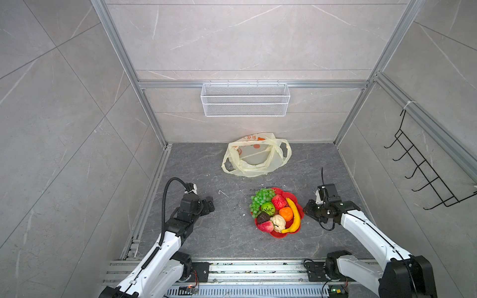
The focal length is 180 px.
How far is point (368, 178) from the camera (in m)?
0.98
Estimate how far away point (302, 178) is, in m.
1.06
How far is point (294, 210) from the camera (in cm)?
85.9
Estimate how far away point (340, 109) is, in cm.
107.2
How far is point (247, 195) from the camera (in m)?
0.98
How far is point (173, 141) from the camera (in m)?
1.25
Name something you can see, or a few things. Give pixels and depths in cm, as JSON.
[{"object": "translucent yellowish plastic bag", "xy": [257, 154], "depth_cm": 116.1}]
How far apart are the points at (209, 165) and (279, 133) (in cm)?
50.7
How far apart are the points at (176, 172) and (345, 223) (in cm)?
88.9
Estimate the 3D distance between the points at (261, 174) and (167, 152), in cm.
64.7
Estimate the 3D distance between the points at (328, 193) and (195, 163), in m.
0.77
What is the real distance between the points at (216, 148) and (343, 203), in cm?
80.8
